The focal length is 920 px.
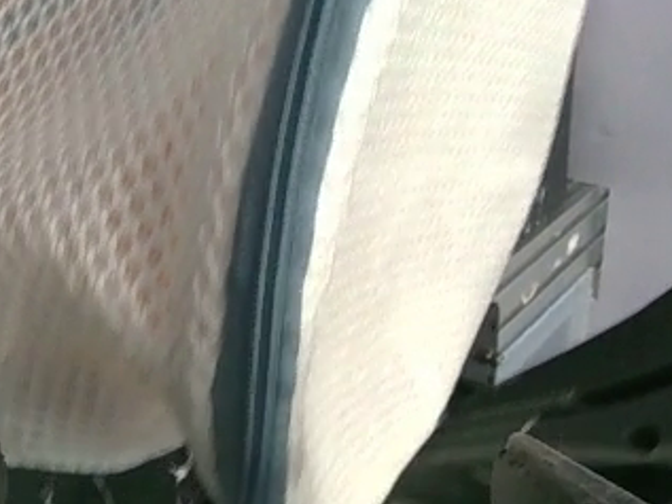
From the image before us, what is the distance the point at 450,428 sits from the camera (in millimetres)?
251

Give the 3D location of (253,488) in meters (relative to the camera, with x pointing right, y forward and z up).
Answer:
(-0.014, 0.146, -0.038)

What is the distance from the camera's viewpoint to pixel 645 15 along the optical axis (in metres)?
0.638

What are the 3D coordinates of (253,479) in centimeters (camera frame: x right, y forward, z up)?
(-1.3, 14.5, -3.7)

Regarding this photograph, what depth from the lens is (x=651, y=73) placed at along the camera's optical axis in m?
0.650

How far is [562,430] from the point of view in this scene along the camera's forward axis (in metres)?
0.248

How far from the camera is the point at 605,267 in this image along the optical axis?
73.8cm

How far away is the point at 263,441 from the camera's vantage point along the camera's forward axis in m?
0.141

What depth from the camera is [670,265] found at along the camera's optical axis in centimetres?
70.3

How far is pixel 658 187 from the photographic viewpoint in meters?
0.679

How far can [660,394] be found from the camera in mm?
246
